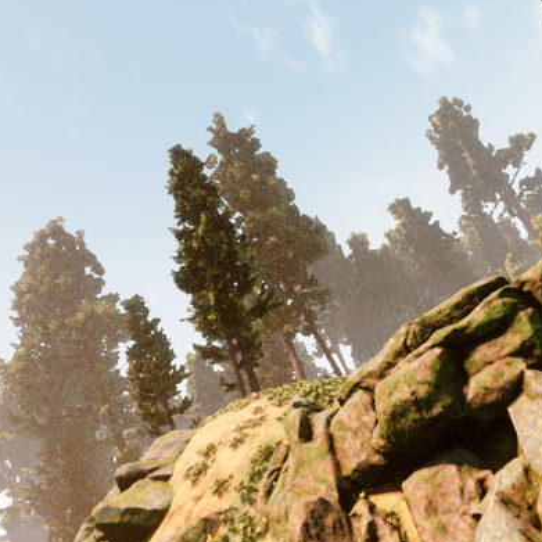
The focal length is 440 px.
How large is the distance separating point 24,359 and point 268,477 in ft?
200

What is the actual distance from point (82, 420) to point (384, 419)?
60.3m

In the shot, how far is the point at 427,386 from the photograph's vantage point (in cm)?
943

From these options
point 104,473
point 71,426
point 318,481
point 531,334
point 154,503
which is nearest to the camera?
point 531,334

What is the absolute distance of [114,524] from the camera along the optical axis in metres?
15.2

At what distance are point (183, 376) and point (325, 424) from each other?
26.7 meters

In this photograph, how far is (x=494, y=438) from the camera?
9.27m

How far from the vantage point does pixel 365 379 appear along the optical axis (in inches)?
472

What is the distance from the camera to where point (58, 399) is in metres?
73.0

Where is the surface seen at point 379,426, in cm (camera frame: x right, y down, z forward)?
(265, 382, 1036)

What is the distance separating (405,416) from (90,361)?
70085mm

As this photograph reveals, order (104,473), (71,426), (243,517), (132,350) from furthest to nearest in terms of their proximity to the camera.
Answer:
(104,473)
(71,426)
(132,350)
(243,517)

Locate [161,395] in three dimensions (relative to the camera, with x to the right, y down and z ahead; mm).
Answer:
(-8849, 10367, 36379)

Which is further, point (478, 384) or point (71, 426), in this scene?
point (71, 426)

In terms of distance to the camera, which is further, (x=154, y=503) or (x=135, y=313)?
(x=135, y=313)

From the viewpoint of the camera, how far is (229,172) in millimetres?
55325

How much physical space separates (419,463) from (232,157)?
52486mm

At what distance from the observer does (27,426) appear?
75.3m

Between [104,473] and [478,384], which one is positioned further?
[104,473]

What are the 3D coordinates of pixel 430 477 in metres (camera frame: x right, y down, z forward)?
(3.47, 4.51, 9.06)

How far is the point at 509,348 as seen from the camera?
9.20 m

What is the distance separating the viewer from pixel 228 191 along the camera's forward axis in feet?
172

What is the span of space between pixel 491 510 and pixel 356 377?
550 centimetres
